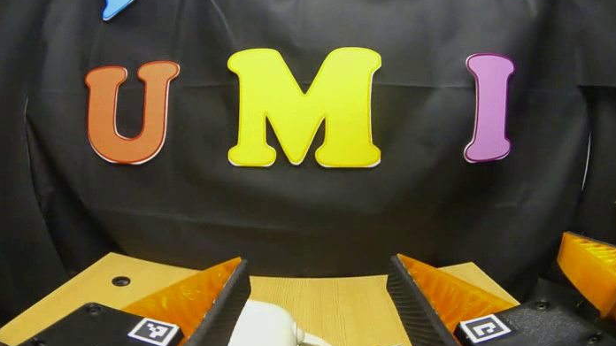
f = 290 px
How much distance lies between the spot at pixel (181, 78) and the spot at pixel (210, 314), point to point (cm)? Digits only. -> 60.2
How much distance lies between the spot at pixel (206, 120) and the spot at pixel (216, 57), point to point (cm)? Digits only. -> 16.0
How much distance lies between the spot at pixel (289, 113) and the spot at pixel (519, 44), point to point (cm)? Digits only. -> 61.5
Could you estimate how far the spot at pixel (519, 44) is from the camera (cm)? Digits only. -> 48.2
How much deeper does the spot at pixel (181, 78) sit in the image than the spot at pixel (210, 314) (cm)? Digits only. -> 46.2
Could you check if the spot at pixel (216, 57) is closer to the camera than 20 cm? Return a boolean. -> false
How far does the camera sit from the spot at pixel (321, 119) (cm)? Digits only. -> 55.1
